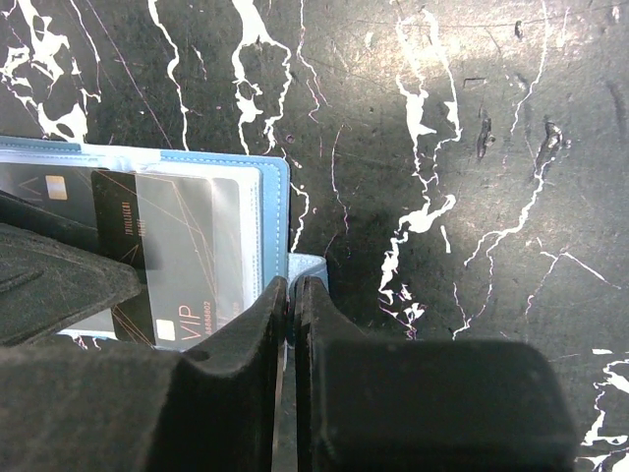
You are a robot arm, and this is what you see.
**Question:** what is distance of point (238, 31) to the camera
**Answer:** Around 14.6 centimetres.

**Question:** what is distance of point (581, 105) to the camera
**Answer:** Around 12.5 centimetres.

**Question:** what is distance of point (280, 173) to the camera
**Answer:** Around 15.5 centimetres.

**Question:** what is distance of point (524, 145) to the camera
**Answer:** Around 13.3 centimetres.

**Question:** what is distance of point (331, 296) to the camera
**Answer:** Around 17.0 centimetres.

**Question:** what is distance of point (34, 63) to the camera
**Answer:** Around 17.2 centimetres.

